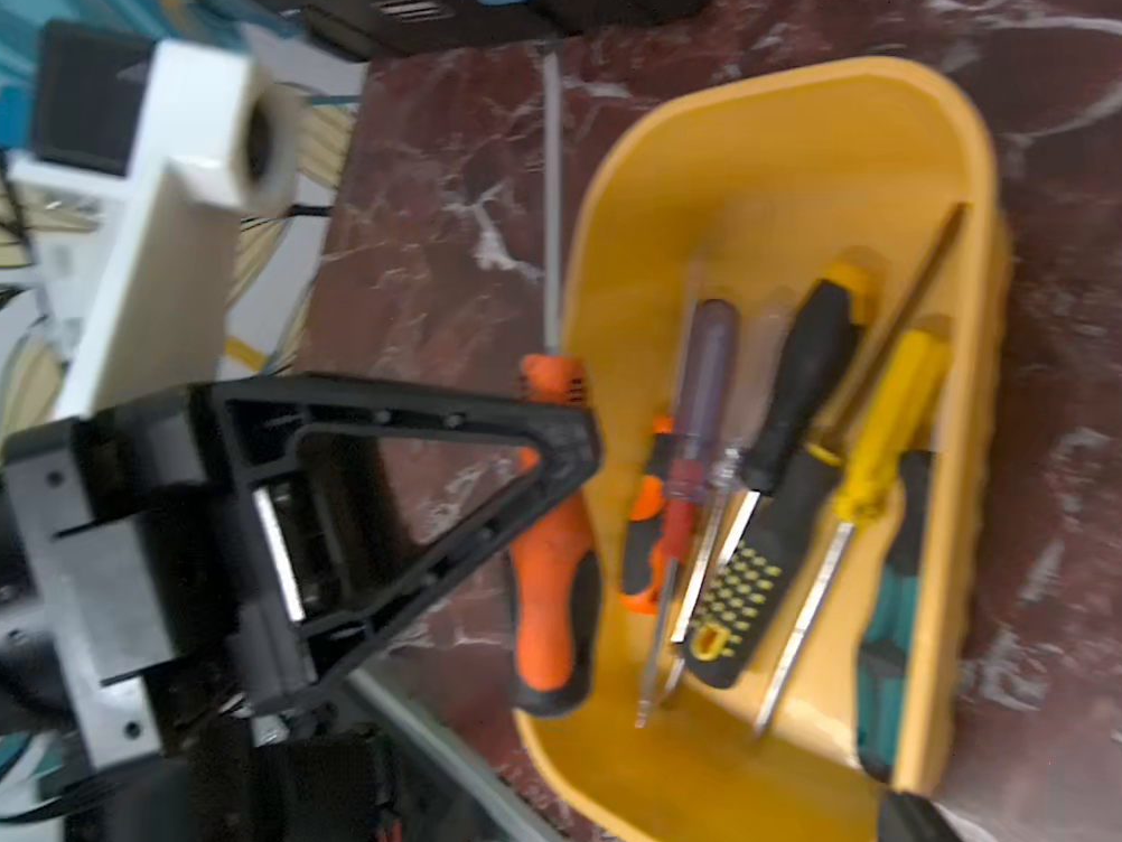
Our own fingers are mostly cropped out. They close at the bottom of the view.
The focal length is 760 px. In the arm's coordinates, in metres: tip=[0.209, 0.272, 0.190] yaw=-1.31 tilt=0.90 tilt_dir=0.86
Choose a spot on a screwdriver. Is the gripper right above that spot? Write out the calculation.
Screwdriver: pixel (550, 558)
Going straight down, the gripper lands at: (1011, 697)
Error right in the picture ≈ -0.073 m
Error up in the picture ≈ 0.037 m
Picture right, in the arm's axes = (cos(yaw), sin(yaw)) = (cos(-1.31), sin(-1.31)) = (0.258, -0.966)
Picture up, in the arm's axes = (-sin(yaw), cos(yaw)) = (0.966, 0.258)
Move = error right × picture right + error up × picture up = -0.073 × (0.258, -0.966) + 0.037 × (0.966, 0.258) = (0.017, 0.080) m
Target = tip + move = (0.209, 0.272) + (0.017, 0.080) = (0.226, 0.352) m
Length of the move = √(0.017² + 0.080²) = 0.082 m
Lined up (within 0.02 m)? 0.082 ≥ 0.02, so no
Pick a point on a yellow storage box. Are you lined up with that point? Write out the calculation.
Yellow storage box: pixel (767, 175)
Going straight down, the gripper lands at: (1011, 697)
Error right in the picture ≈ -0.072 m
Error up in the picture ≈ 0.188 m
Picture right, in the arm's axes = (cos(yaw), sin(yaw)) = (cos(-1.31), sin(-1.31)) = (0.258, -0.966)
Picture up, in the arm's axes = (-sin(yaw), cos(yaw)) = (0.966, 0.258)
Move = error right × picture right + error up × picture up = -0.072 × (0.258, -0.966) + 0.188 × (0.966, 0.258) = (0.163, 0.118) m
Target = tip + move = (0.209, 0.272) + (0.163, 0.118) = (0.372, 0.390) m
Length of the move = √(0.163² + 0.118²) = 0.201 m
Lined up (within 0.02 m)? 0.201 ≥ 0.02, so no
